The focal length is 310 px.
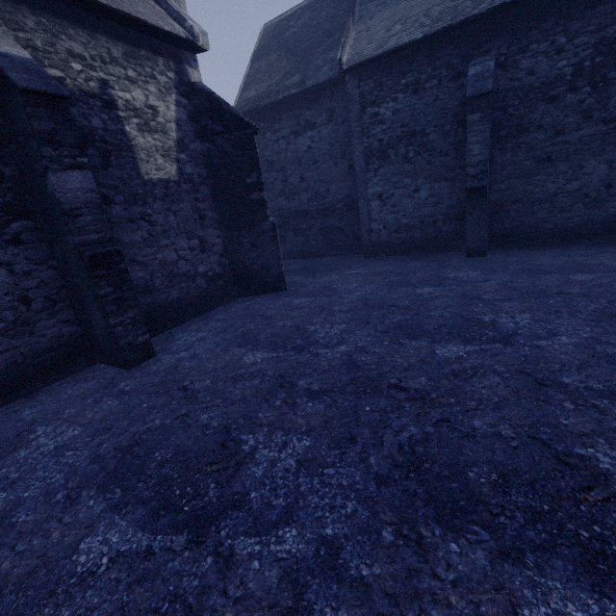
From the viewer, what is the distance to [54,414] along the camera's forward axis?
485 centimetres

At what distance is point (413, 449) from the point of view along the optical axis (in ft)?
10.1

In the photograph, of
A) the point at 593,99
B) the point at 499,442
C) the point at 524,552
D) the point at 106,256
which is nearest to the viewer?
the point at 524,552

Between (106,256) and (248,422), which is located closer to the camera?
(248,422)

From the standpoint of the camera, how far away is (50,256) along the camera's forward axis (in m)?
5.88

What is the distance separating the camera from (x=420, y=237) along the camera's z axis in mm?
12078

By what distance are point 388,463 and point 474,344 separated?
2813mm

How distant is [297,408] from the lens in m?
4.00

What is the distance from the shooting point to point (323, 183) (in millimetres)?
14008

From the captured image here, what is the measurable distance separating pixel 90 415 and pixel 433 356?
5266 mm

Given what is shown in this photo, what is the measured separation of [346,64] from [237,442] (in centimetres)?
1290

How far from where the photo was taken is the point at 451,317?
5.99 metres

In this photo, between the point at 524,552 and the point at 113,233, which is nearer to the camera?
the point at 524,552

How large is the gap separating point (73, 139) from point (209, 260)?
4.27m

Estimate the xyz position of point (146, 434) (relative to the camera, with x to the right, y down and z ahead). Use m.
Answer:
(-2.09, 1.64, 3.99)

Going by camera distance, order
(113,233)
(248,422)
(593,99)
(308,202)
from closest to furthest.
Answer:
1. (248,422)
2. (113,233)
3. (593,99)
4. (308,202)

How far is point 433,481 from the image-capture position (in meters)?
2.70

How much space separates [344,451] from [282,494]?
74 centimetres

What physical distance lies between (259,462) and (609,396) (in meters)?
3.84

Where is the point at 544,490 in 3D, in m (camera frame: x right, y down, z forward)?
(1.90, 1.46, 2.47)

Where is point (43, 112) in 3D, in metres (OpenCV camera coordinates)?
(-4.19, -3.10, 4.88)

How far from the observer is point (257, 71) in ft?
48.8

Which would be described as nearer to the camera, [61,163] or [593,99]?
[61,163]
